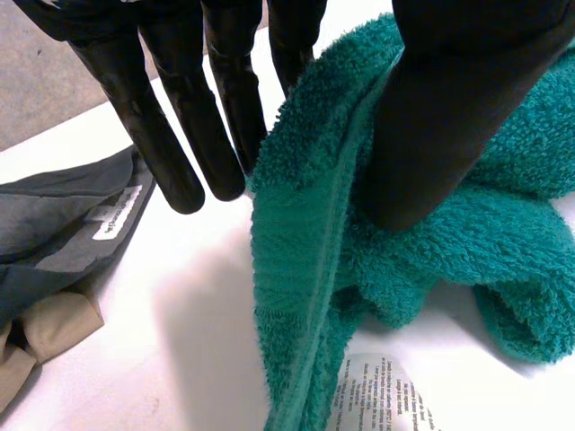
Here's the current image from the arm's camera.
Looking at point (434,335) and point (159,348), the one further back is point (159,348).
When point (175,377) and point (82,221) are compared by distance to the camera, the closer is point (175,377).
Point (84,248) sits 23.9 cm from the camera.
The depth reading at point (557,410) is 13.1 cm.
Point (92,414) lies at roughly 16.4 cm from the camera.
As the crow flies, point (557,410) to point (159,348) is 17.6 cm.
